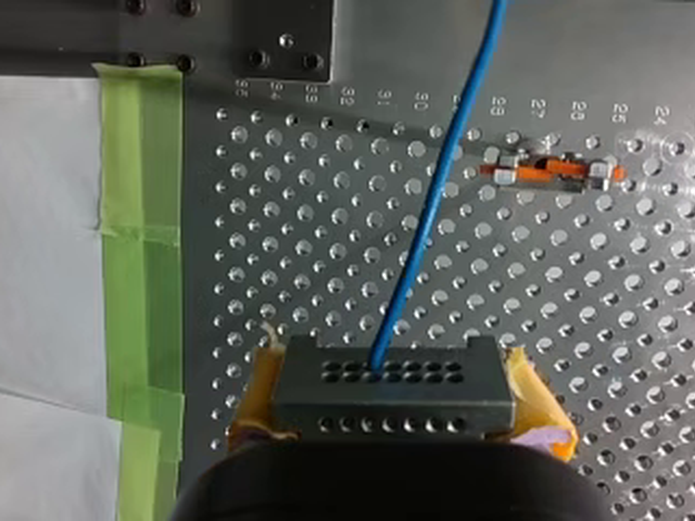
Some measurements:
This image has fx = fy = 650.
Would you say the spot at pixel (16, 448) lies more than 0.7m from where the camera is? Format: JSON -> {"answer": false}
Of the spot at pixel (127, 309) and the spot at pixel (509, 244), which is a longer way from the camera? Format: JSON -> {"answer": "spot at pixel (127, 309)"}
Could you work out the distance between the spot at pixel (127, 309) and the spot at pixel (16, 448), in meters? Format: JSON -> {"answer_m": 0.137}
Quick one: depth of the spot at pixel (604, 324), in meters? Format: JSON -> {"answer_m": 0.343}
How far is it from the spot at pixel (509, 244) over to the spot at pixel (433, 320), in meters? Format: JSON -> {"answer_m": 0.060}
The spot at pixel (51, 417) — depth, in meters? Format: JSON -> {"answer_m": 0.436}
